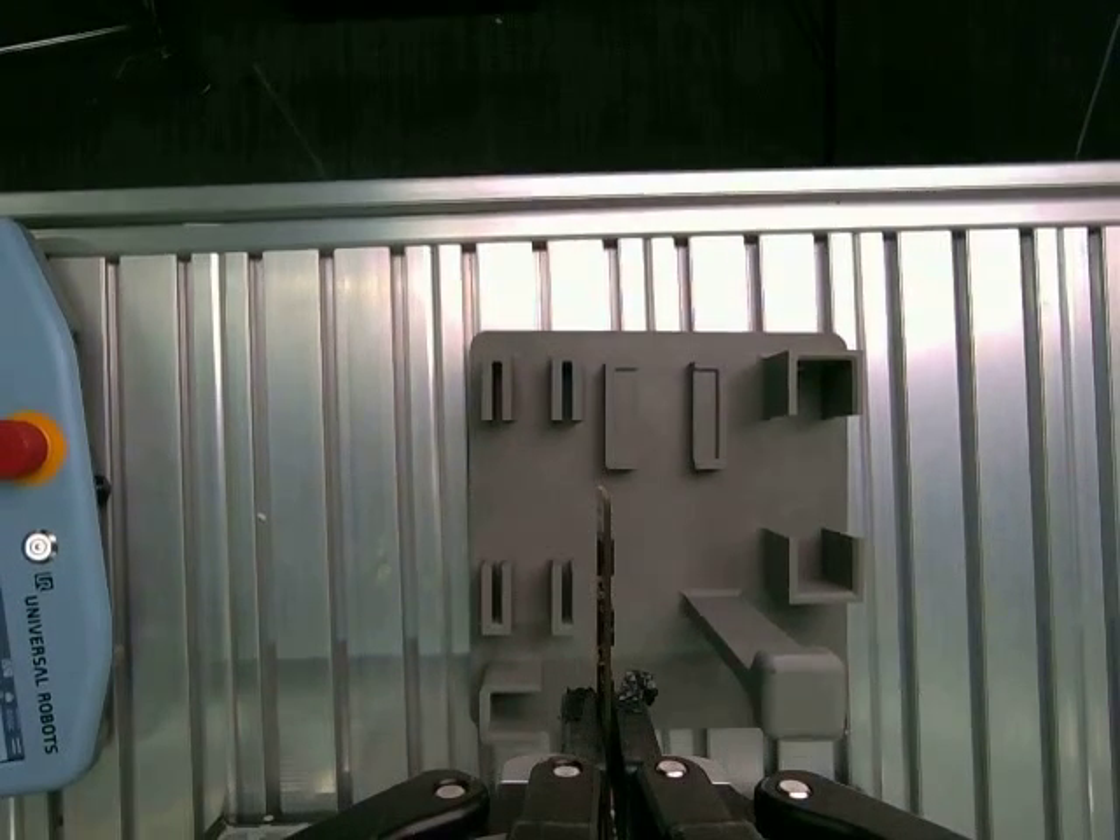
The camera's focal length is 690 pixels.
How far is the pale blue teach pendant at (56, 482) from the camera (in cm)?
34.6
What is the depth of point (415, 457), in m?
0.381
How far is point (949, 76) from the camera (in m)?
1.194
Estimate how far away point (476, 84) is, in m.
1.178
